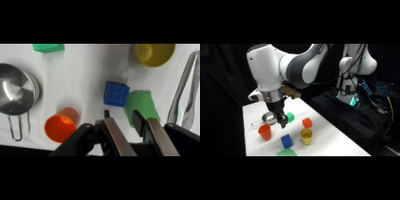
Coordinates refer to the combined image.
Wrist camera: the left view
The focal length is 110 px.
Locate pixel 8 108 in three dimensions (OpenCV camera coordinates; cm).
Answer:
(-25.8, 2.0, 30.4)

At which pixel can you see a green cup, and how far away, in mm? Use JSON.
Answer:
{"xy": [142, 106], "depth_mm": 296}

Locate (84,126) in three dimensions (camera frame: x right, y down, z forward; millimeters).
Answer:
(-16, 25, 106)

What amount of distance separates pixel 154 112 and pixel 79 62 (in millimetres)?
246

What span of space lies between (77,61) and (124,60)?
132mm

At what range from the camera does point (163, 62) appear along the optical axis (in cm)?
23.2

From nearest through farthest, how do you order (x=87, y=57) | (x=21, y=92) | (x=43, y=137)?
(x=87, y=57) < (x=21, y=92) < (x=43, y=137)

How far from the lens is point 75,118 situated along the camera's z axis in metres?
0.299

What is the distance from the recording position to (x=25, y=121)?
1.156 ft

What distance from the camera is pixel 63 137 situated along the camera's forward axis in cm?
30.2

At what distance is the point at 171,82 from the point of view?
0.321 m

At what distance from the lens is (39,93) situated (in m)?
0.326

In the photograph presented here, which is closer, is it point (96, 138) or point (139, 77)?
point (96, 138)

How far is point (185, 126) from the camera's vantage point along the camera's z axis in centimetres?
35.9

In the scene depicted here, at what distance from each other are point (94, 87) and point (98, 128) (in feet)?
0.736

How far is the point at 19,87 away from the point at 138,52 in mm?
357

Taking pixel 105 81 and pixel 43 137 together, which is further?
pixel 43 137

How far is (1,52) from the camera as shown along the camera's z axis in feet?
0.959
